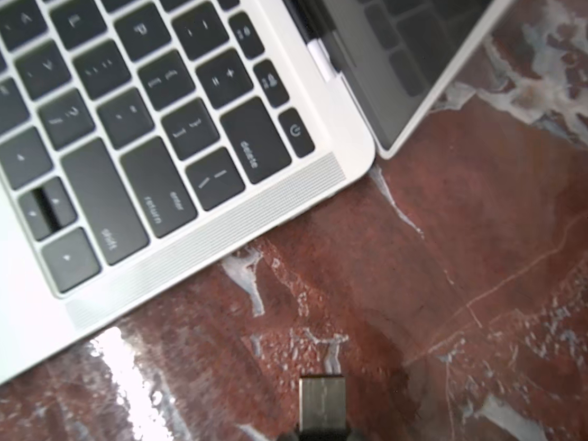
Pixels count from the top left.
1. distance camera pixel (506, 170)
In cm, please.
roughly 13.1 centimeters
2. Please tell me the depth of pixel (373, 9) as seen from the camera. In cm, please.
roughly 9.2 centimeters
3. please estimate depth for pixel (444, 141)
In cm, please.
roughly 13.4 centimeters
